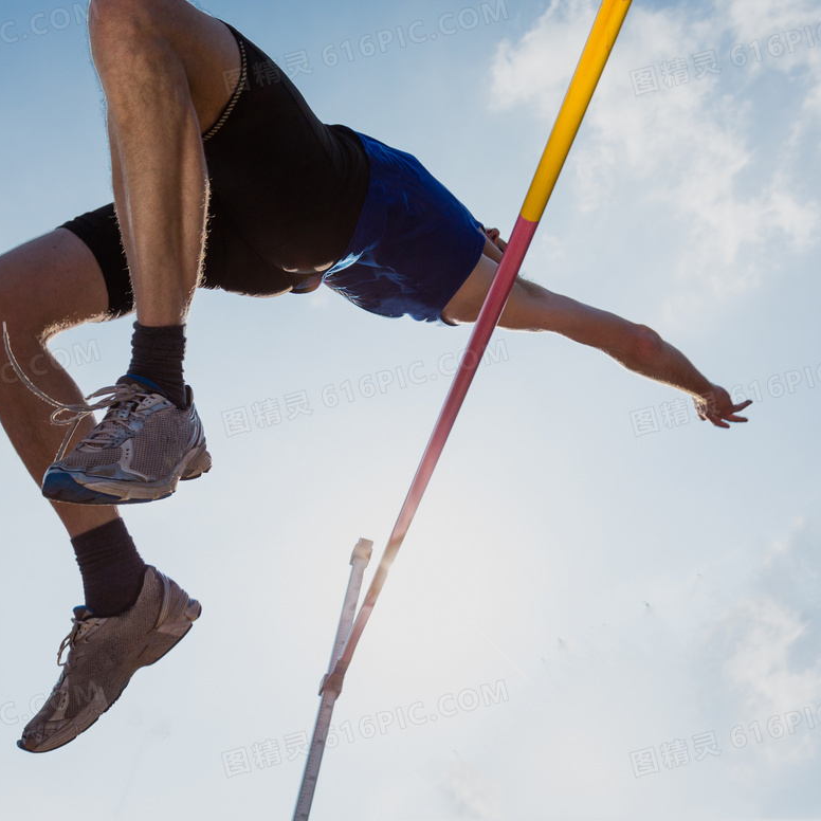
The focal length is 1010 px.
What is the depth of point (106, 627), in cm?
115.1
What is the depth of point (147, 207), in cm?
94.0
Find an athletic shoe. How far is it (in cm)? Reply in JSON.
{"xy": [109, 660], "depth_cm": 115.1}
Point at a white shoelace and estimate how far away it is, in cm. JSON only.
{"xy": [80, 408], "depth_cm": 101.6}
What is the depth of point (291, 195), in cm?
116.6
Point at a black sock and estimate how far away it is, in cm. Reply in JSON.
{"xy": [109, 567], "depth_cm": 116.7}
